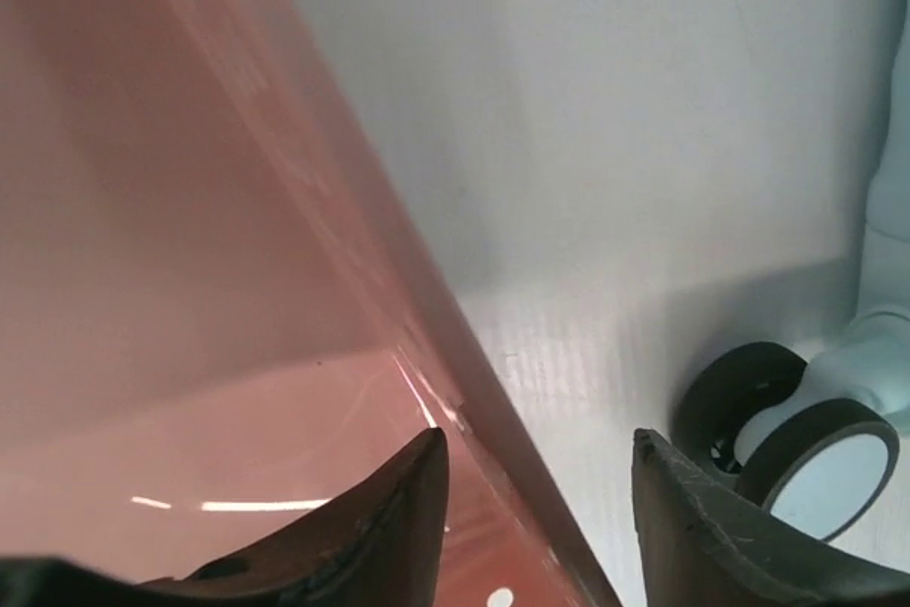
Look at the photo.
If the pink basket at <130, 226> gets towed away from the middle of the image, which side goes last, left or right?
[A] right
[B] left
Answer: [A] right
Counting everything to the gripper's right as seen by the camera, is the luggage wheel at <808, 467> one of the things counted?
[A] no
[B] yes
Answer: [B] yes
